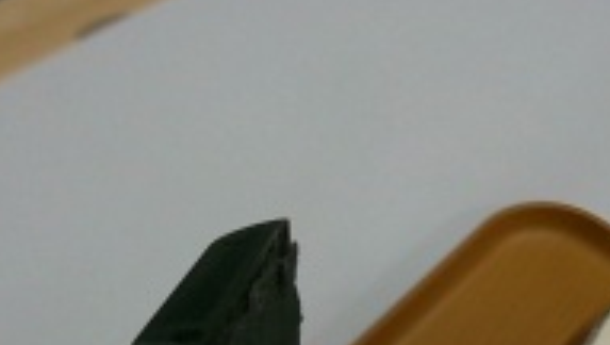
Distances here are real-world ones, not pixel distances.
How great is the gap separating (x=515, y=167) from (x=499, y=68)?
0.229 ft

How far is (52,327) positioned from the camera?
269mm

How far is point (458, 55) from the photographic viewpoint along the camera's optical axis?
36.5cm

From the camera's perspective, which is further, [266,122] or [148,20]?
[148,20]

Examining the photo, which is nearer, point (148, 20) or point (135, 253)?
point (135, 253)

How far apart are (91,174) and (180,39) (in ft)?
0.320

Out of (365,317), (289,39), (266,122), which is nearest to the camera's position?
(365,317)

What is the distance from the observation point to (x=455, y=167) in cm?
31.1

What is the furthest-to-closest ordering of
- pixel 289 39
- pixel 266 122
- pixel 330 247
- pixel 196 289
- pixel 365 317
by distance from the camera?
pixel 289 39
pixel 266 122
pixel 330 247
pixel 365 317
pixel 196 289

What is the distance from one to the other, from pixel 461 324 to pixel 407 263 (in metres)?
0.037

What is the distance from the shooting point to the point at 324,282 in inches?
10.73

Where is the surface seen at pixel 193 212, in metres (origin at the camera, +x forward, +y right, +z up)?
(0.303, -0.046, -0.017)

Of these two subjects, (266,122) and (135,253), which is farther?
(266,122)

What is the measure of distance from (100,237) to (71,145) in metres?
0.058

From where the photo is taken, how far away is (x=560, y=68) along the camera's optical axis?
35.3cm

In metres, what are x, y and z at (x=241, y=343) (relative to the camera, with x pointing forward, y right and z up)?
(0.079, -0.007, -0.019)

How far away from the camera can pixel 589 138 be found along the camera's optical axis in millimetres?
317

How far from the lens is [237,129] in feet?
1.101

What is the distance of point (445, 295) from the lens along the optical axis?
0.257m

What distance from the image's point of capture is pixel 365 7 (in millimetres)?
396

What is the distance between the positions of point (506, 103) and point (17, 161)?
22.6 centimetres

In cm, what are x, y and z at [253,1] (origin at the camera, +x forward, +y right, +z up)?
(40.5, -2.6, 9.3)

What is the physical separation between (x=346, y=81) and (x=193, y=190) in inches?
3.83
